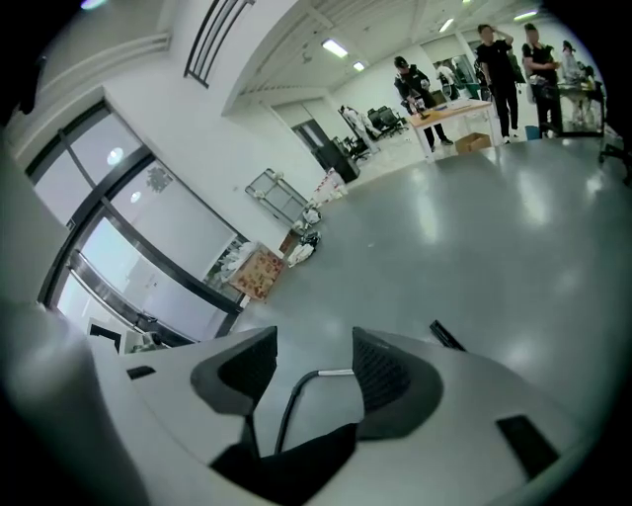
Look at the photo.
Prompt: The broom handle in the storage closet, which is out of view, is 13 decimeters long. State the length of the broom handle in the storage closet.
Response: The broom handle is 13 decimeters long.

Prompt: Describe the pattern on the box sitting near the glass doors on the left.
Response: It has a mottled red and beige pattern.

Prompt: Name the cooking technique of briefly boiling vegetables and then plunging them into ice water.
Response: Blanching

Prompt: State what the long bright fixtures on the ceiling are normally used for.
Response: Lighting the room

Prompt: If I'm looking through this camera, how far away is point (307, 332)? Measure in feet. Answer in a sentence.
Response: Point (307, 332) sits about 3.4 feet away.

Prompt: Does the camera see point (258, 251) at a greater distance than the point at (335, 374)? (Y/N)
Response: Y

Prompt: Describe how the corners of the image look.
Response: The corners are dark, as if seen through a round wide-angle lens.

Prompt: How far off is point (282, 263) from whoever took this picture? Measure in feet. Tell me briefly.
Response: 6.7 feet.

